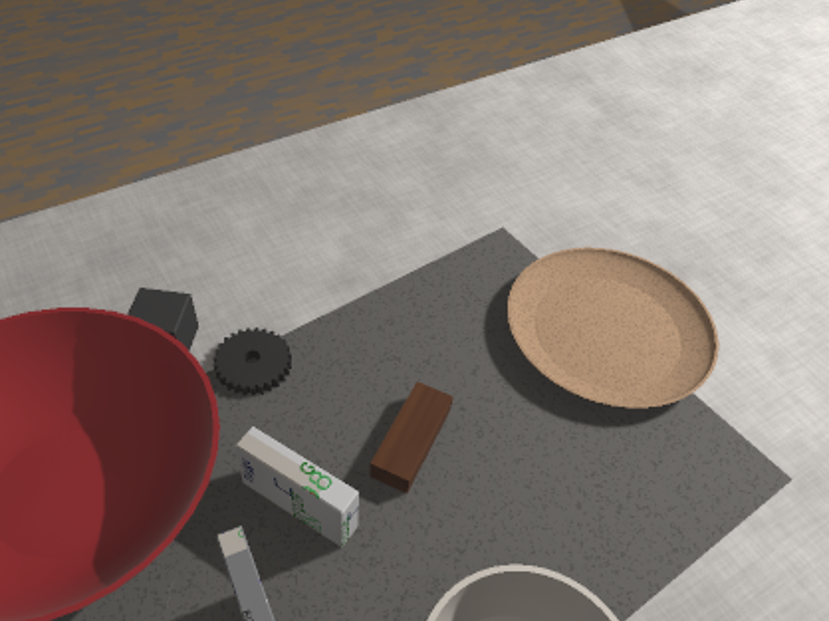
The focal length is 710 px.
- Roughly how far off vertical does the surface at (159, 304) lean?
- 90°
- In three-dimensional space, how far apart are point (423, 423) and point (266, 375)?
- 9.8 centimeters
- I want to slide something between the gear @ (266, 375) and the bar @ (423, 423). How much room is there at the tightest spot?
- 7.4 centimeters
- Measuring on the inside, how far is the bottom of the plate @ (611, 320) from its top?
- 1.0 centimeters
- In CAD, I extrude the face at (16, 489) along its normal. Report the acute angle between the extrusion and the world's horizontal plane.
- 90°
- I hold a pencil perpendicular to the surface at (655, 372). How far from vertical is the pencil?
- 1°
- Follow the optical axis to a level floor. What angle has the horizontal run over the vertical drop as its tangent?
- 42°
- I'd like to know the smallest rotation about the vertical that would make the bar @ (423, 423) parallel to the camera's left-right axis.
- 66°
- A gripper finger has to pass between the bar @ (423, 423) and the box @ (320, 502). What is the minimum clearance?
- 2.9 centimeters
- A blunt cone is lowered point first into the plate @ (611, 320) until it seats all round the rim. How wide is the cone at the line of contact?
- 13.0 centimeters
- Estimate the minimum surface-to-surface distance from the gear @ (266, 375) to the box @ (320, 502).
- 4.7 centimeters
